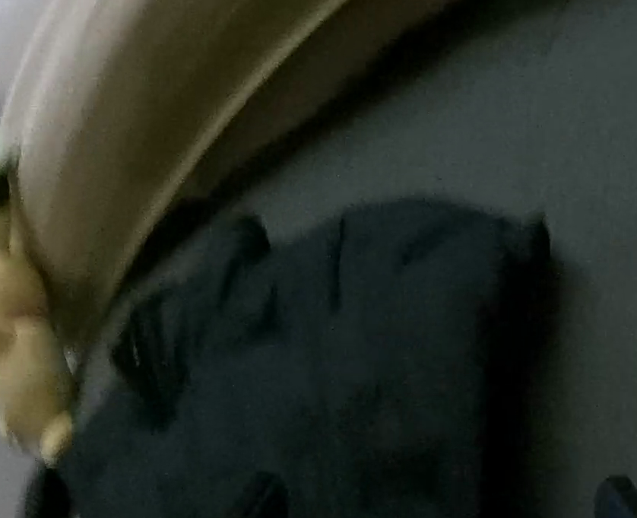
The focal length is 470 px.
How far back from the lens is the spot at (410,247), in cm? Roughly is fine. 19
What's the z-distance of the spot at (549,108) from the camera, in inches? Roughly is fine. 10
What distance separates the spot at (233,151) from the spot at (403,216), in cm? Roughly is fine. 38
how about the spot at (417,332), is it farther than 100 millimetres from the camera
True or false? true
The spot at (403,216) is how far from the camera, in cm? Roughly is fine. 22
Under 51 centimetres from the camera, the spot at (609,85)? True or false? true
